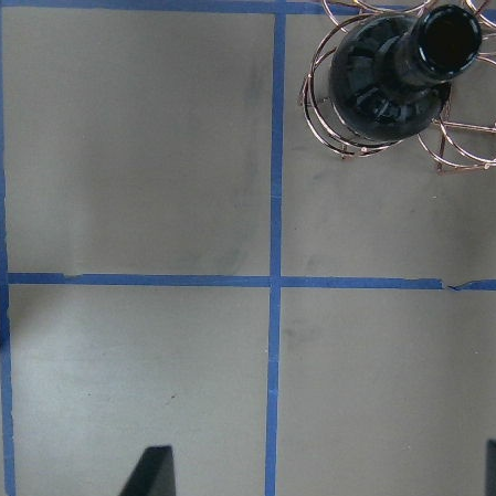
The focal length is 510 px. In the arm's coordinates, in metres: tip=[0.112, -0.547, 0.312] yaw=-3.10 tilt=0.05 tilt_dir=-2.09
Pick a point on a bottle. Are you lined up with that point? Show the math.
Bottle: at (394, 63)
Spot straight below the gripper: (294, 311)
Gap right in the picture ≈ 0.042 m
Gap up in the picture ≈ 0.148 m
Picture right, in the arm's axes = (cos(yaw), sin(yaw)) = (cos(-3.10), sin(-3.10)) = (-0.999, -0.042)
Picture up, in the arm's axes = (-sin(yaw), cos(yaw)) = (0.042, -0.999)
Move = gap right · picture right + gap up · picture up = 0.042 · (-0.999, -0.042) + 0.148 · (0.042, -0.999) = (-0.036, -0.150) m
Target = tip + move = (0.112, -0.547) + (-0.036, -0.150) = (0.076, -0.697) m
Distance to move = √((-0.036)² + (-0.150)²) = 0.154 m
Lined up (within 0.02 m)? 0.154 ≥ 0.02, so no
